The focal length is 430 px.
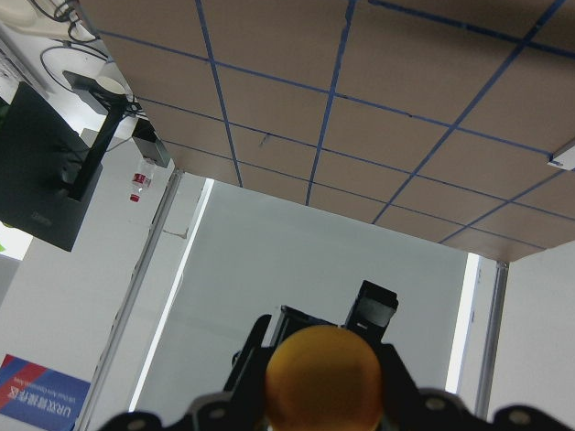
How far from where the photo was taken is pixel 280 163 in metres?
1.213

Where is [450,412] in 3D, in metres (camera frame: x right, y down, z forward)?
(0.042, 0.050, 0.108)

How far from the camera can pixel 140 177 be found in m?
1.530

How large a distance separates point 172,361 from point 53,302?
2.568 feet

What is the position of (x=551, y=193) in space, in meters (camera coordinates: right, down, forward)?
(0.589, -0.049, 0.945)

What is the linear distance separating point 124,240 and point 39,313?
62.4 cm

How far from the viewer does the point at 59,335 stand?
8.006ft

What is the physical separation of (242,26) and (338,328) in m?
0.672

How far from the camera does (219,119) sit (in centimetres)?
105.6

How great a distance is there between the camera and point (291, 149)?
1106mm

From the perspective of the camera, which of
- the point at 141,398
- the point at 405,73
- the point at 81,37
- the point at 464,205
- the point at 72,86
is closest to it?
the point at 405,73

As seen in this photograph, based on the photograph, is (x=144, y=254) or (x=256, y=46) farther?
(x=144, y=254)

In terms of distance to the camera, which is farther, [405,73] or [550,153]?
[550,153]

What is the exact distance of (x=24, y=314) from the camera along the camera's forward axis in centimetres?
245.4

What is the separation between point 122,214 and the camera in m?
2.634

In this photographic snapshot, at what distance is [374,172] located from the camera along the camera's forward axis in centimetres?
109.5

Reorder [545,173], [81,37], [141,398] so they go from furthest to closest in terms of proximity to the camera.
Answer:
[141,398], [81,37], [545,173]

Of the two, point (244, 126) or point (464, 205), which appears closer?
point (244, 126)

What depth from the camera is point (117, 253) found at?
2.573 m

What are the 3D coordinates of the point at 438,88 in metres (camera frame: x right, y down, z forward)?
(0.254, -0.215, 0.719)

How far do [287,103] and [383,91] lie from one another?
0.703 ft

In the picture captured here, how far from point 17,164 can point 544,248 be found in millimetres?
1475

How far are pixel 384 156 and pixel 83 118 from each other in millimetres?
1127
